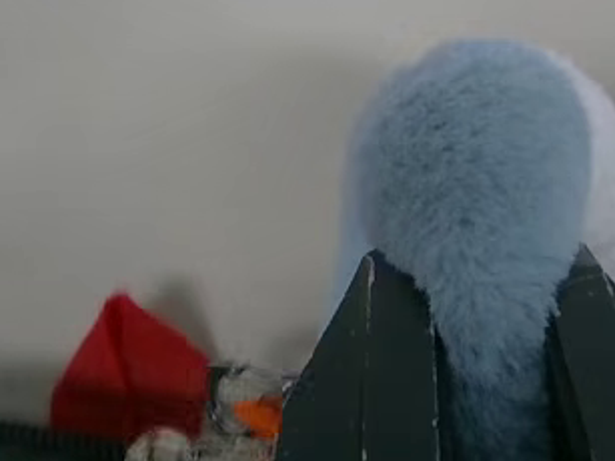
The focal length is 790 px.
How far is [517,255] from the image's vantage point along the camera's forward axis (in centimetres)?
7.5

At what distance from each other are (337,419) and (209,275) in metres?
0.088

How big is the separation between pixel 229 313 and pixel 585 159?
8.1 centimetres

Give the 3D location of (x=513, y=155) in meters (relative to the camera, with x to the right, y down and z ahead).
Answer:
(0.021, -0.008, 0.080)

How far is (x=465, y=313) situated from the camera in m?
0.074

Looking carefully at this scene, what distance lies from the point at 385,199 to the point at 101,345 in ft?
0.261

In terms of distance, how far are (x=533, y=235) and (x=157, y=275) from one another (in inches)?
3.70

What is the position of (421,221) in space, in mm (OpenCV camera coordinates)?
(12, -1, 80)

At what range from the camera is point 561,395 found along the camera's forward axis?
0.067 meters

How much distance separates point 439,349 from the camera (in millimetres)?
73

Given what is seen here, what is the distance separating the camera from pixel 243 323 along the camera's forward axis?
147mm

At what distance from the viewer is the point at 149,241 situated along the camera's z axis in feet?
0.520

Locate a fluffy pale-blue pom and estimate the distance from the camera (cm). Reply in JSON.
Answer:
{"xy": [469, 157], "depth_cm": 8.0}

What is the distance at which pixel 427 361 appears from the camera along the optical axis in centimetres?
7.0

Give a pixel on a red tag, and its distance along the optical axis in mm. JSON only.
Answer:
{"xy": [129, 367], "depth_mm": 144}

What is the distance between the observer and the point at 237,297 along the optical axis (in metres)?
0.150
